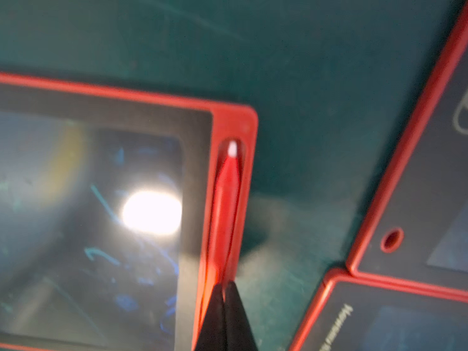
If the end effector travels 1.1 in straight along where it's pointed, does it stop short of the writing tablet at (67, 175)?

nope

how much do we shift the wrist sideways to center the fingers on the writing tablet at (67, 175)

6.5 cm to the left

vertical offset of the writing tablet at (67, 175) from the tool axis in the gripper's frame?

5.2 cm up

